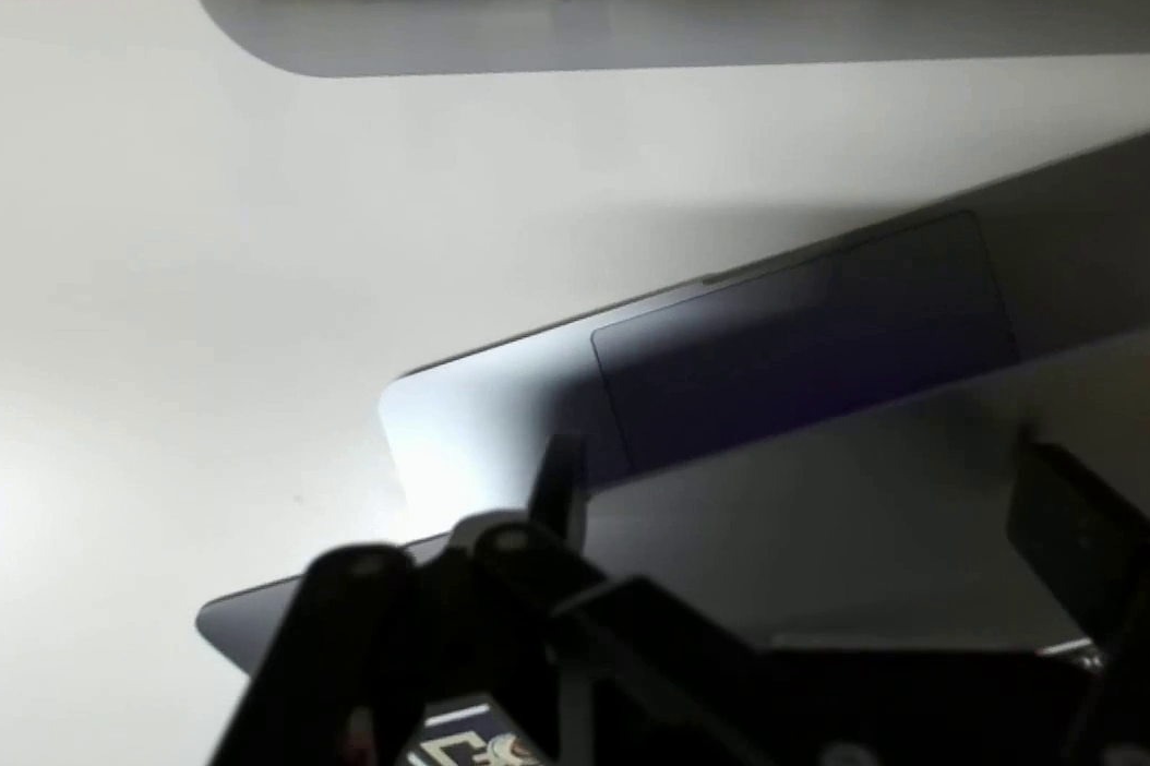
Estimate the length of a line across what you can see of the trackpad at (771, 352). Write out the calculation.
True size ≈ 14.0 cm
Edge pixels: (608, 403), (996, 284)
Size in pixels = √((996 - 608)² + (403 - 284)²) = 406 px
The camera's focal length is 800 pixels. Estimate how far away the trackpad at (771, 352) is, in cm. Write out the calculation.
Distance = focal length · true size / size in pixels = 800 · 14.0 / 406 = 27.6 cm
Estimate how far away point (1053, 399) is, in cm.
16.2
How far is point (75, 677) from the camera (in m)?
0.330
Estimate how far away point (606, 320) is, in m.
0.288
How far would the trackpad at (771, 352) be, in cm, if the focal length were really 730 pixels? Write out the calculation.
Distance = focal length · true size / size in pixels = 730 · 14.0 / 406 = 25.2 cm
